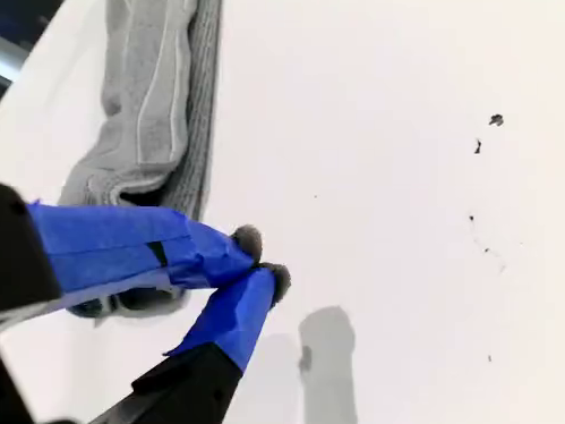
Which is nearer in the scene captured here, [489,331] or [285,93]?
[489,331]

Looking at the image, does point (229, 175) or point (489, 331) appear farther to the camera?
point (229, 175)

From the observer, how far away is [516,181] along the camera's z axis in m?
0.127

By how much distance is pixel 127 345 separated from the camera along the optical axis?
0.782 feet

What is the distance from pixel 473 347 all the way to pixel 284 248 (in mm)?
78

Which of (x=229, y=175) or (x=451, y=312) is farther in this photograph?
(x=229, y=175)

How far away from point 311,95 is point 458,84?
65 millimetres

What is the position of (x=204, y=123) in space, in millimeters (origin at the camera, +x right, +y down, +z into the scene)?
(-38, -43, 252)

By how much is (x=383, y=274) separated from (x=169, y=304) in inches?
4.41

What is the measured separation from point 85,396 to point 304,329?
0.472ft

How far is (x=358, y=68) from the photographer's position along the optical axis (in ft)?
0.608

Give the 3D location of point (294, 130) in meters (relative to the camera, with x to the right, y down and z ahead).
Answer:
(0.005, -0.032, 0.200)

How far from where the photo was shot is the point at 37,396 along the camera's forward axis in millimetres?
292

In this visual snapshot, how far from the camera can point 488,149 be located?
13.5cm

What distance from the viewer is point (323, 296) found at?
0.527 feet

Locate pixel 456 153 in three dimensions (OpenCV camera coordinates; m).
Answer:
(0.049, -0.016, 0.143)

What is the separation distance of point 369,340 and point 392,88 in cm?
8.2

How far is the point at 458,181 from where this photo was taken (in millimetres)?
139

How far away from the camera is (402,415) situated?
128mm

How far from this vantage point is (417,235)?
0.469 feet

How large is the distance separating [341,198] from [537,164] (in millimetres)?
63
